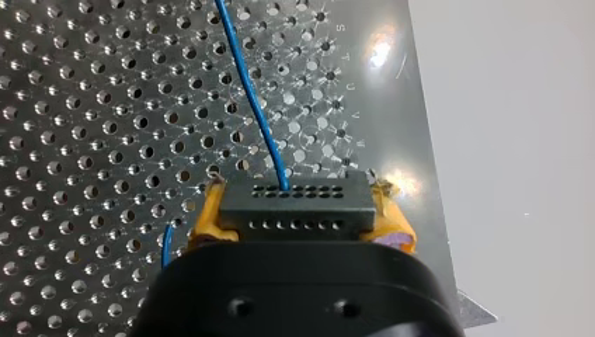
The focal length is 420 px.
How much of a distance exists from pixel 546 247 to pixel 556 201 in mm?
36

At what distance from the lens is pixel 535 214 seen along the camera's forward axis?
0.33m

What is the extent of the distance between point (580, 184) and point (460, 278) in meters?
0.12

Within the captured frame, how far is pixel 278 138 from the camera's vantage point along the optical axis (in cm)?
29.9

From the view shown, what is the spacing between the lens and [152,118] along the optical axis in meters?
0.29

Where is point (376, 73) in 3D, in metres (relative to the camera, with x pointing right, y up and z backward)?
(0.056, 0.077, -0.304)

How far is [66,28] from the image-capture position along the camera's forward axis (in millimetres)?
292

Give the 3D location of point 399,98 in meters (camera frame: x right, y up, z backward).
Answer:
(0.073, 0.059, -0.307)

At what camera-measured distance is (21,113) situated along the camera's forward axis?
28.6cm

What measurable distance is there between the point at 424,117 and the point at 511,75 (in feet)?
0.25

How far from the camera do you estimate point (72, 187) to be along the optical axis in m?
0.29

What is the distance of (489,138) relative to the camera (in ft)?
1.05

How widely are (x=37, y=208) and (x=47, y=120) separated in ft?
0.20

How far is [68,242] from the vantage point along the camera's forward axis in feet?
0.94

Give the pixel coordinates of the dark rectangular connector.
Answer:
(295, 207)
